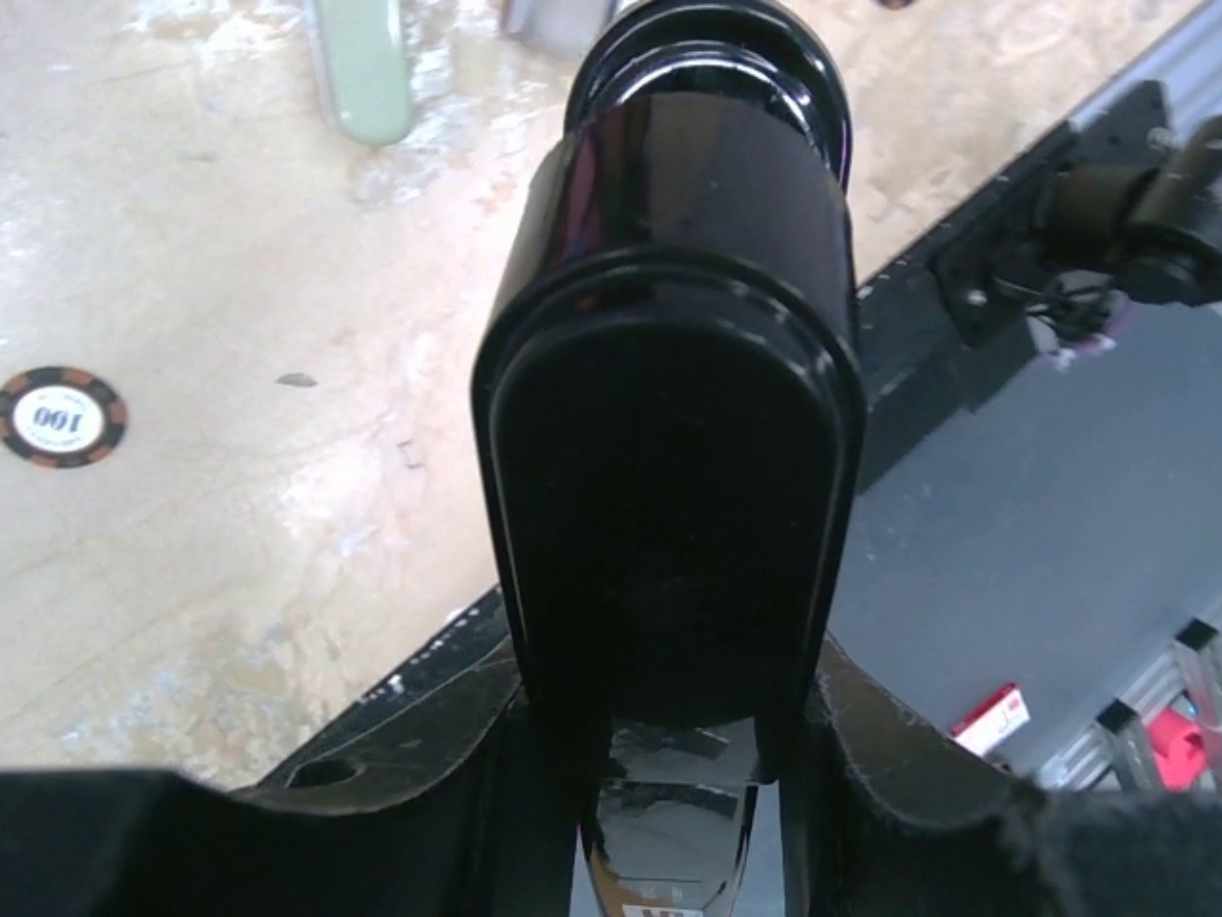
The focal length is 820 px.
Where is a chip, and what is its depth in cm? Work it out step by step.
Position in the image: (56, 405)
Edges: (59, 367), (59, 467)
Size in pixels = 467 − 367 = 100 px
Actual size ≈ 3.9 cm
Depth = focal length × actual size ÷ size in pixels = 820 × 3.9 ÷ 100 = 32.0 cm
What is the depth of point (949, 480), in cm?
55.0
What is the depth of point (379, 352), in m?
0.359
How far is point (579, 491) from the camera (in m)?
0.069
